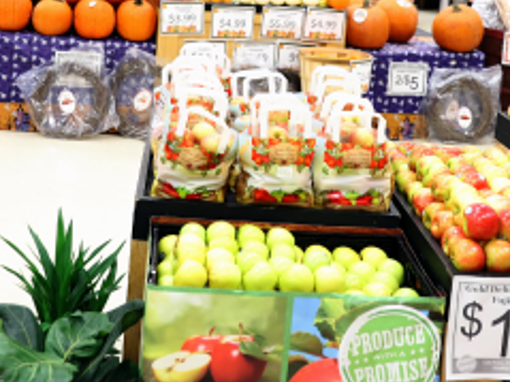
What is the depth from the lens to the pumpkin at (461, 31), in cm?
616.8
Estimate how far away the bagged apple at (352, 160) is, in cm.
227.3
